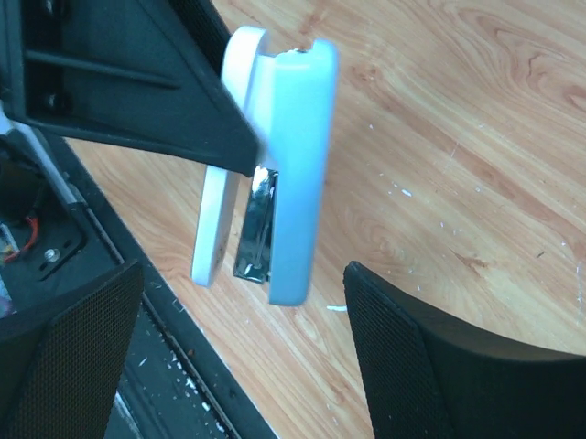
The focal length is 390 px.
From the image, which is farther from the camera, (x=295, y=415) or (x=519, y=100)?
(x=519, y=100)

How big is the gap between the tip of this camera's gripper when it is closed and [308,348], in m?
0.195

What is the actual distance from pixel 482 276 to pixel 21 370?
30.9 centimetres

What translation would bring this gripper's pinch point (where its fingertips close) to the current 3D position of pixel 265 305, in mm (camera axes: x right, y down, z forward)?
(-5, 55, 189)

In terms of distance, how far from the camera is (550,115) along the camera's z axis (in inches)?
13.10

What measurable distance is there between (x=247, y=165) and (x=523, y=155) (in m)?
0.280

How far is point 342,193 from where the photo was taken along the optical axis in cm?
35.1

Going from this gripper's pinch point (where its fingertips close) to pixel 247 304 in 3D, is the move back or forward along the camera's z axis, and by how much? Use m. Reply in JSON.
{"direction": "forward", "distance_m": 0.193}

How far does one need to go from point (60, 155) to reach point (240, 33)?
40.5 cm

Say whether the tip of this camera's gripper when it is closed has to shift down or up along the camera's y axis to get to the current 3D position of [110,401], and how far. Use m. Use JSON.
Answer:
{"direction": "down", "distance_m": 0.037}

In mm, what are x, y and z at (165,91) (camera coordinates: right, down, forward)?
(-42, -43, 127)

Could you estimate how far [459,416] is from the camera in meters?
0.068

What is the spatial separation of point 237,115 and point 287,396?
25.6 centimetres

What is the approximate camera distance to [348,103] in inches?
14.74

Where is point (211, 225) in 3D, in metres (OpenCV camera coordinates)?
(-0.031, 0.002, 0.148)

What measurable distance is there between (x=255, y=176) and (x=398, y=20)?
1.067 ft

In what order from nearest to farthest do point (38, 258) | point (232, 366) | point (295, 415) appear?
point (295, 415) < point (232, 366) < point (38, 258)

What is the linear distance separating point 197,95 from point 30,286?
37.4 centimetres

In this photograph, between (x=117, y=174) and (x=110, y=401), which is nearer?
(x=110, y=401)

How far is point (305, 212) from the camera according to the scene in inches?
5.65

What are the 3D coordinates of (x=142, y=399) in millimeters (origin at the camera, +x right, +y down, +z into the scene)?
(-133, 158, 335)

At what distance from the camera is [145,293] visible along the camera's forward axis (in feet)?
1.215

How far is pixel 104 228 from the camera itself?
397 mm

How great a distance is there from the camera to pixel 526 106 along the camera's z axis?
339 mm

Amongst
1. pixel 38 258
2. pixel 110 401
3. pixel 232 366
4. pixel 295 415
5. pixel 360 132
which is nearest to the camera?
pixel 110 401

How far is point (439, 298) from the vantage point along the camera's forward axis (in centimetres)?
31.1

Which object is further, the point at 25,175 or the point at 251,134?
the point at 25,175
